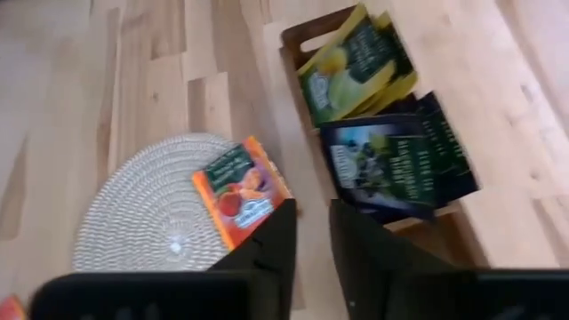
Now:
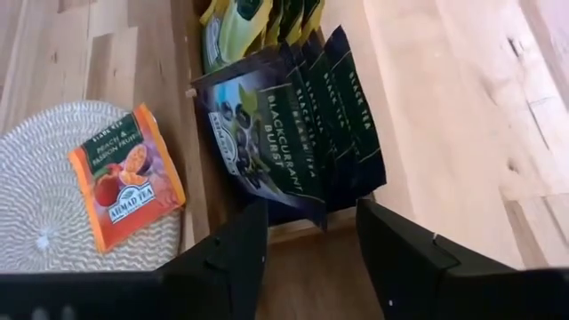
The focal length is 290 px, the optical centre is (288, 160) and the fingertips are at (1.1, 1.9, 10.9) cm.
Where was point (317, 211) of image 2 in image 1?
[424, 212]
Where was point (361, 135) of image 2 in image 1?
[454, 161]
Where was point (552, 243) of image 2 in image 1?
[567, 227]
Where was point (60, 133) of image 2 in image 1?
[175, 160]
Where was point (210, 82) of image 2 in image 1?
[335, 125]
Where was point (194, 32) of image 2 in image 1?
[299, 83]
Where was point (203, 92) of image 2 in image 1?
[329, 132]
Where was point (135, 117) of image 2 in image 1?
[245, 147]
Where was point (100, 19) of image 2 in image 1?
[191, 65]
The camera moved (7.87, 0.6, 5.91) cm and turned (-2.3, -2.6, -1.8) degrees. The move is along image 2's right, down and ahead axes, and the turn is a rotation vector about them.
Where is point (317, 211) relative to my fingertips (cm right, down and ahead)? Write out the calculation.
In image 1: (424, 212)
Lens distortion: small
Corrected for the turn = (424, 212) rotated by (2.3, 2.6, 1.8) degrees = (438, 206)
Parallax in x = 438 − 317 = 121 px
Pixels from centre = 438 − 288 = 150 px
Depth = (focal length × move right − pixels from centre × move ahead) ÷ parallax = (290 × 7.87 − 150 × 5.91) ÷ 121 = (2282.3 − 886.5) ÷ 121 = 1395.8 ÷ 121 = 11.5 cm
Right of the camera = (x − centre x) × depth ÷ focal length = (317 − 288) × 11.5 ÷ 290 = 1.1 cm
Down from the camera = (y − centre y) × depth ÷ focal length = (211 − 160) × 11.5 ÷ 290 = 2.0 cm
From the fingertips = (right, down, depth) − fingertips = (1.1, 2.0, 11.5) − (1.1, 1.9, 10.9) = (0.0, 0.1, 0.6) cm
Would the fingertips close on that exact spot? yes
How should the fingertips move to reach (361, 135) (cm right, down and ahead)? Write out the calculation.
In image 1: (454, 161)
Lens distortion: small
Corrected for the turn = (454, 161) rotated by (2.3, 2.6, 1.8) degrees = (472, 155)
Parallax in x = 472 − 361 = 111 px
Pixels from centre = 472 − 288 = 184 px
Depth = (focal length × move right − pixels from centre × move ahead) ÷ parallax = (290 × 7.87 − 184 × 5.91) ÷ 111 = (2282.3 − 1087.44) ÷ 111 = 1194.86 ÷ 111 = 10.8 cm
Right of the camera = (x − centre x) × depth ÷ focal length = (361 − 288) × 10.8 ÷ 290 = 2.7 cm
Down from the camera = (y − centre y) × depth ÷ focal length = (135 − 160) × 10.8 ÷ 290 = -0.9 cm
From the fingertips = (right, down, depth) − fingertips = (2.7, -0.9, 10.8) − (1.1, 1.9, 10.9) = (1.6, -2.8, -0.1) cm
Would the fingertips close on that exact spot? no
